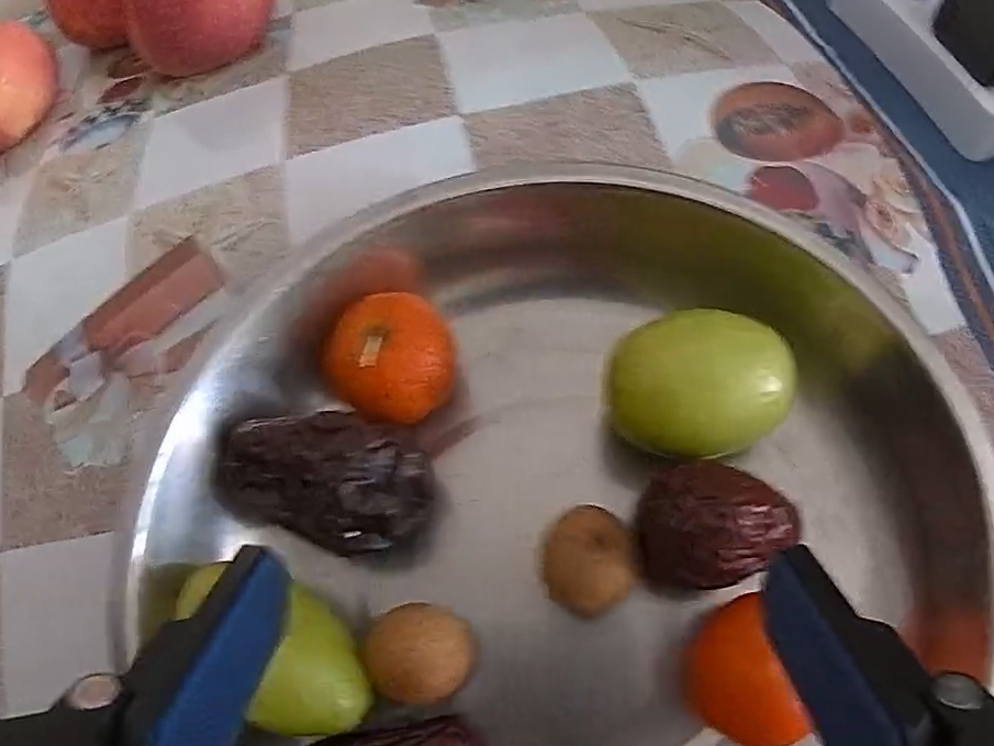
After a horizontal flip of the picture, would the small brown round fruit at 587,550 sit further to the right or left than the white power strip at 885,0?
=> Right
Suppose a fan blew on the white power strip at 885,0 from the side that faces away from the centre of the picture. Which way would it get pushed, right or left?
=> Left
